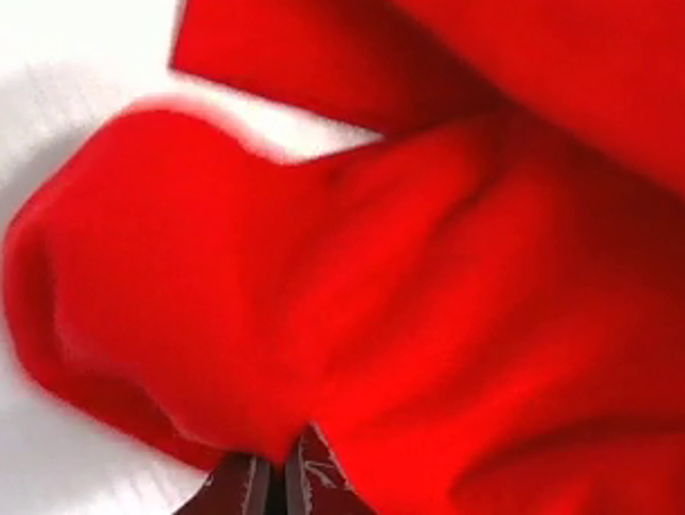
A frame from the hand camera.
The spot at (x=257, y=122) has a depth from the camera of 0.206 m.
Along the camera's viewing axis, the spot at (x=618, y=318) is 0.199 m out.
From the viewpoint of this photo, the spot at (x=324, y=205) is 0.194 m away.
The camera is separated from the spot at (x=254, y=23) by 0.203 m.
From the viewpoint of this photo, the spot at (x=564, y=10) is 0.188 m away.
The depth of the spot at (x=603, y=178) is 0.203 m.
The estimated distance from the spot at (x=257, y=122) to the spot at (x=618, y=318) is 0.093 m.
